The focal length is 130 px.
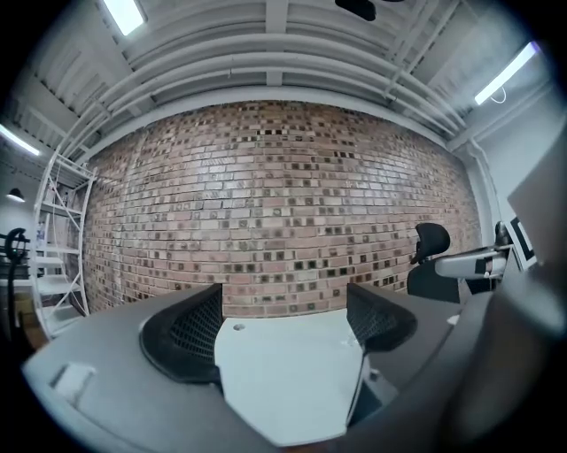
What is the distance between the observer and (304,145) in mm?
815

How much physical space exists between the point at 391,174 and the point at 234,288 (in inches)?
52.12

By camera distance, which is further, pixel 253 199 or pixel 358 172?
pixel 358 172

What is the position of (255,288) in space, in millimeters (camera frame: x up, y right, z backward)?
(-343, -153, -647)

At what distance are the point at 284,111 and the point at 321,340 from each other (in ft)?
4.691

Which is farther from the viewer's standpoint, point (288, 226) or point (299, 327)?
point (288, 226)

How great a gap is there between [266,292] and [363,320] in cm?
67.3

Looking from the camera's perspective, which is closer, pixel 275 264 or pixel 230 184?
pixel 275 264

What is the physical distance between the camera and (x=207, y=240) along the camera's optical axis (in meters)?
0.669

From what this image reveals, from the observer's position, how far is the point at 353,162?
0.825m

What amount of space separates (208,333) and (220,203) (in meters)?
0.743

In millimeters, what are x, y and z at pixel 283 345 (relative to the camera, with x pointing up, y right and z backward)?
(-466, -7, -402)

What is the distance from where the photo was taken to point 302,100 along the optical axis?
0.909 meters

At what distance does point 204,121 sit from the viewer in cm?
80.5

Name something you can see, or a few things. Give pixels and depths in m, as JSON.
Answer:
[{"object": "brick wall", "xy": [284, 195], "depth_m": 0.745}]

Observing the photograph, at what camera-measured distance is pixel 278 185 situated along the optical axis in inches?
29.61

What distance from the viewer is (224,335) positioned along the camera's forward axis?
1.450 ft

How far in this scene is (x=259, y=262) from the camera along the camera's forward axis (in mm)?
672
